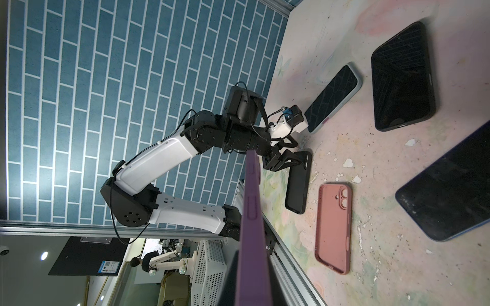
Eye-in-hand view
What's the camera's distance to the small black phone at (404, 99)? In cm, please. approx. 26.4 cm
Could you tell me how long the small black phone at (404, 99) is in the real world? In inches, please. approx. 5.9 in
